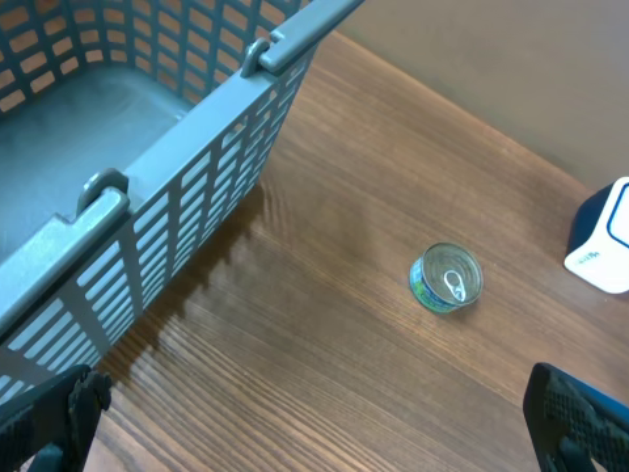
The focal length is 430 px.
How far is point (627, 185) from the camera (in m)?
0.53
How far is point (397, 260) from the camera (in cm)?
50.0
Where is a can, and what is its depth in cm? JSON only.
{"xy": [446, 273], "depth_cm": 47.1}
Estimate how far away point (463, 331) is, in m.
0.48
